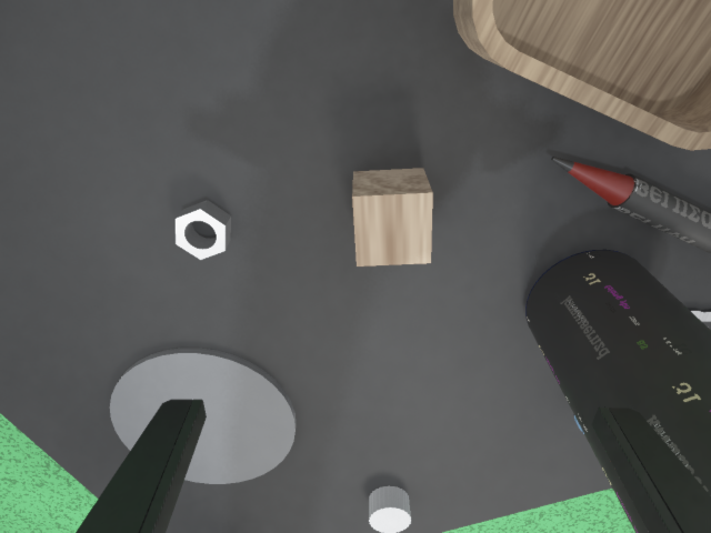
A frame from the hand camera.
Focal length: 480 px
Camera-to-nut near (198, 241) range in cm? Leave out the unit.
19.5
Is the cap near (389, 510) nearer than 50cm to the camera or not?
yep
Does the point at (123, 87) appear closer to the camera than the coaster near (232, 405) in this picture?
yep
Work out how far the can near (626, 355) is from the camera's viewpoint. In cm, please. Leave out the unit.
14.7
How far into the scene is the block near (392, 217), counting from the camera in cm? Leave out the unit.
16.5
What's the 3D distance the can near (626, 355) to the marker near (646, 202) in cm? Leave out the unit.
6.3
